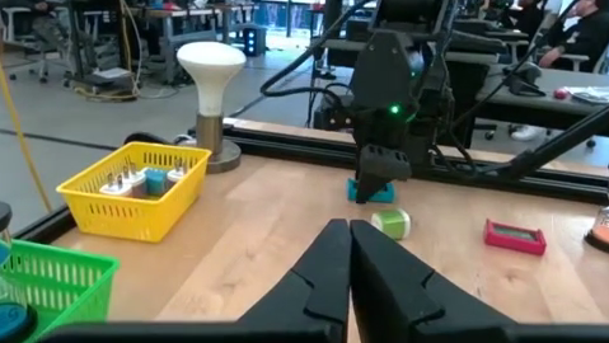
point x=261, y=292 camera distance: 37.2 cm
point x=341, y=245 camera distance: 8.8 cm
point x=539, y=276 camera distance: 41.6 cm
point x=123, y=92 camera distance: 395.5 cm
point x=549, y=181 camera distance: 60.0 cm
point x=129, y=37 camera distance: 425.9 cm
